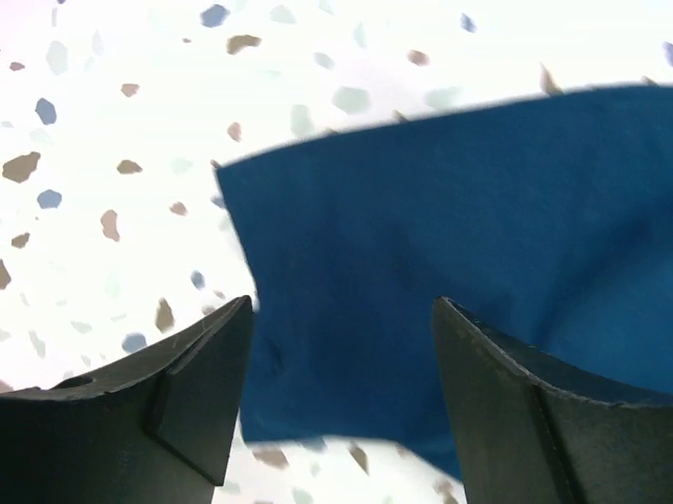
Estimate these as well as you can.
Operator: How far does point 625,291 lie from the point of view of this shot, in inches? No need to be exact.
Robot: approx. 9 in
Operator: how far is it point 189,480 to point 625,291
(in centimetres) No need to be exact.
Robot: approx. 23 cm
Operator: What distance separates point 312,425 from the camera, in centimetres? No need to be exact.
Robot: approx. 24 cm
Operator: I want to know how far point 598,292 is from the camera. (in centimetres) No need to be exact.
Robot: approx. 22 cm
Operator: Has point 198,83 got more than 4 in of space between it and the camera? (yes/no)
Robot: yes
